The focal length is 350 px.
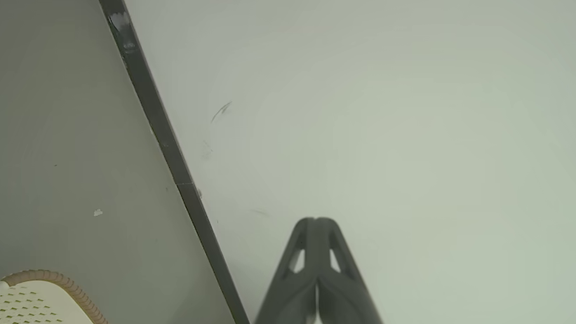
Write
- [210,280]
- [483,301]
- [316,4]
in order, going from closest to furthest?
[316,4] < [483,301] < [210,280]

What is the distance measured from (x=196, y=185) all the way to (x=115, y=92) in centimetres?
25.8

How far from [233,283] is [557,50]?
0.911m

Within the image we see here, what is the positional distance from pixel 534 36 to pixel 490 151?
0.196 m

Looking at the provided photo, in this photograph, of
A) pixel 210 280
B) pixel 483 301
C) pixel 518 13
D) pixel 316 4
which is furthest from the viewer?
pixel 210 280

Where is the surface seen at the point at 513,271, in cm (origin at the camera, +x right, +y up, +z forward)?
(47.7, -23.1, 66.9)

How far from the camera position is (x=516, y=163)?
0.567 meters

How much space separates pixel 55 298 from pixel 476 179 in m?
0.653

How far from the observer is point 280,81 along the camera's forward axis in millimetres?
679

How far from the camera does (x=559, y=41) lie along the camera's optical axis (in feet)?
1.509

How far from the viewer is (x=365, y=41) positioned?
1.934 feet

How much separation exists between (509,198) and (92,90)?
0.799 m

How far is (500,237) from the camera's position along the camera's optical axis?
642mm

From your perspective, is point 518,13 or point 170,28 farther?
point 170,28

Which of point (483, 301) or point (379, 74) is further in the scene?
point (483, 301)

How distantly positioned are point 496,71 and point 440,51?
91 millimetres

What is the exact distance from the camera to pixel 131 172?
2.421 feet

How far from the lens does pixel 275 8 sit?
620mm

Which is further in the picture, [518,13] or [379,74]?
[379,74]

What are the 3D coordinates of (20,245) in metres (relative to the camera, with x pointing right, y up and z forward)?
(-0.372, -0.117, 0.496)

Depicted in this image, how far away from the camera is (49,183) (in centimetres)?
55.4

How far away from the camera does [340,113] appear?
2.190 ft

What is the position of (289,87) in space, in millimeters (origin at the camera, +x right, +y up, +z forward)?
(4, 145, 680)
